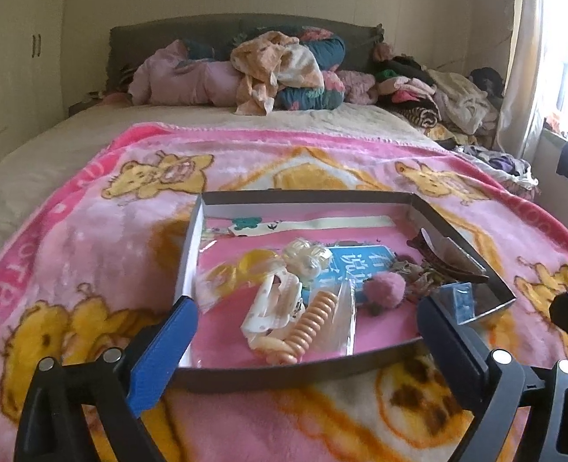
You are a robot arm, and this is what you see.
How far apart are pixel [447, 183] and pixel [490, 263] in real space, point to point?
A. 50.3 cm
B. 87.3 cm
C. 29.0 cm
C. 29.0 cm

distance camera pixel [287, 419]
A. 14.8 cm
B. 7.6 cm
A. 14.8 cm

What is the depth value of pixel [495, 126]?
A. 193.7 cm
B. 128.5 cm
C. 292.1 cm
B. 128.5 cm

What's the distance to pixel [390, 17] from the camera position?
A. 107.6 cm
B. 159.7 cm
B. 159.7 cm

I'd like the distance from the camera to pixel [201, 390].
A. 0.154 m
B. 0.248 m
A. 0.154 m

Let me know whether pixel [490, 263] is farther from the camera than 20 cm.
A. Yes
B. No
A. Yes

